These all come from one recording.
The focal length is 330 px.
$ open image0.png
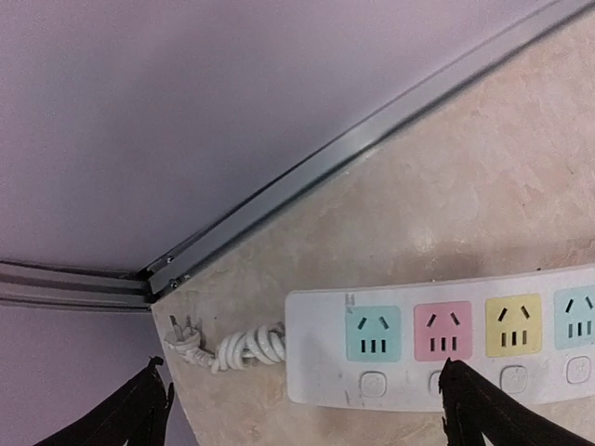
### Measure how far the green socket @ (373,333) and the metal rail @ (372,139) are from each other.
14.6 centimeters

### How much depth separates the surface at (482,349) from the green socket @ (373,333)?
3.1 centimeters

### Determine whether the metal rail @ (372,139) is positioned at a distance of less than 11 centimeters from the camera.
no

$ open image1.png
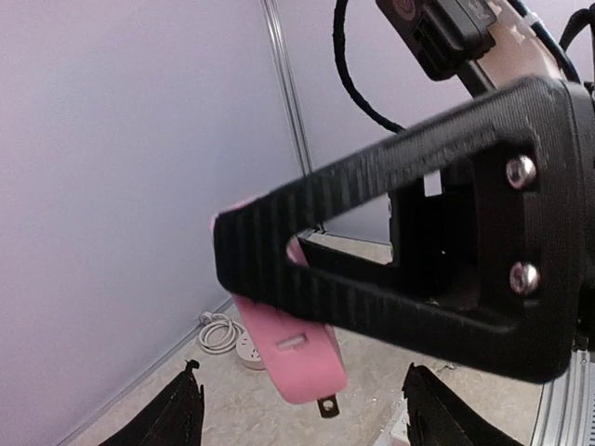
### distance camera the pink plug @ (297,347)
7.7 centimeters

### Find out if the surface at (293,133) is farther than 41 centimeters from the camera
yes

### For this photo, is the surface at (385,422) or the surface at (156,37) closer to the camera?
the surface at (385,422)

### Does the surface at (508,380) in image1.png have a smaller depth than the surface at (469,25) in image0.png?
no

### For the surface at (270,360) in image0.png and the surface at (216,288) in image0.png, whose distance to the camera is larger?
the surface at (216,288) in image0.png

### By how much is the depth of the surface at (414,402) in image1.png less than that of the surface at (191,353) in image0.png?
20.1 centimeters

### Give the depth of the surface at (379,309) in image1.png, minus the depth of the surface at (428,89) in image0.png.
-17.3 centimeters

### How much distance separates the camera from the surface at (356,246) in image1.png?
91.5 centimeters

